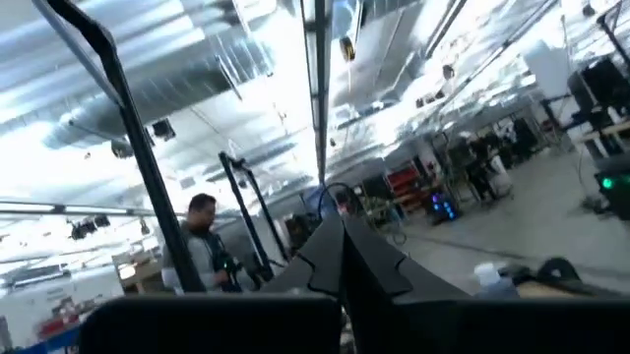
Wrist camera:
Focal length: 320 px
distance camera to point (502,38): 447 centimetres
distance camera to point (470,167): 509 centimetres
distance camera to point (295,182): 495 centimetres
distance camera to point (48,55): 212 centimetres
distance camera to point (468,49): 443 centimetres
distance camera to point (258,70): 294 centimetres
